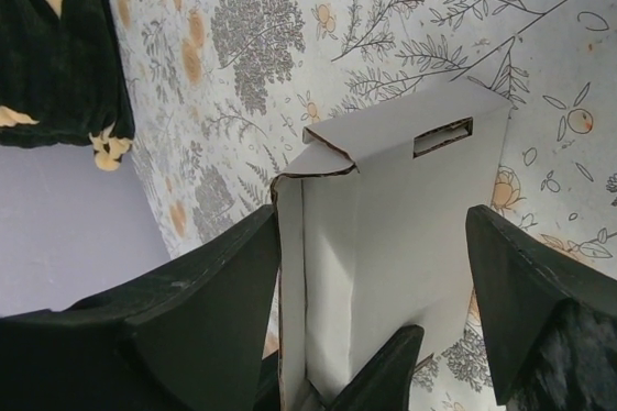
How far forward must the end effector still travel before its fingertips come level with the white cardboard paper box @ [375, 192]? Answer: About 0.005 m.
